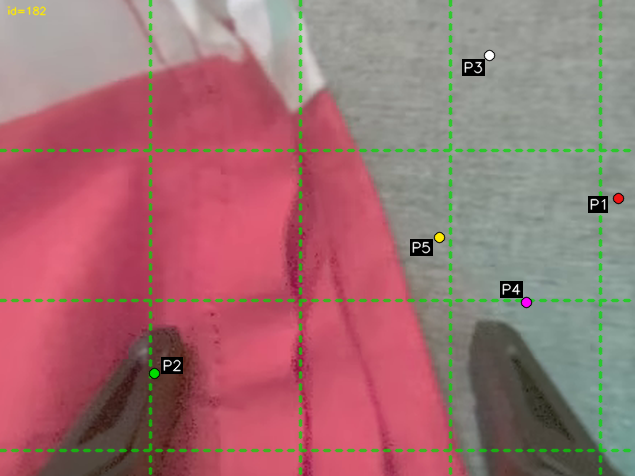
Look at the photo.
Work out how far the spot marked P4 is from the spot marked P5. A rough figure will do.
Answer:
~15mm.
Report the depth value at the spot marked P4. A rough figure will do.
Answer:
~97mm.
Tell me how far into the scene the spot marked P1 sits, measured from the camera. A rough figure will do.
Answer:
~101mm.
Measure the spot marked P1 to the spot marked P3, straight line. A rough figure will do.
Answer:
~33mm.
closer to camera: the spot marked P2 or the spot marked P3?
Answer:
The spot marked P2.
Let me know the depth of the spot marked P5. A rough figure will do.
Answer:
~103mm.
